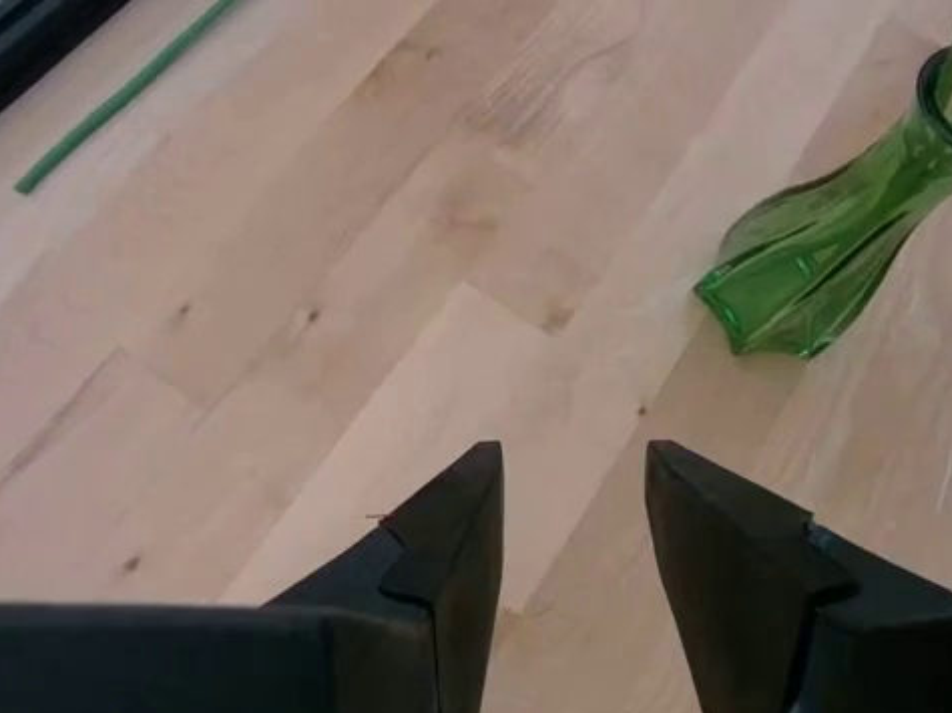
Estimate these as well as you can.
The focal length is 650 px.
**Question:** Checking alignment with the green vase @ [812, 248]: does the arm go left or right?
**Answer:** right

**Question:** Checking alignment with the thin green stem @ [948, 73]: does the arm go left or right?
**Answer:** right

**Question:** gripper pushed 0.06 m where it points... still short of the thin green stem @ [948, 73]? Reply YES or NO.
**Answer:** YES.

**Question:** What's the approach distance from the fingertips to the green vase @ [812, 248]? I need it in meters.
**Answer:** 0.132

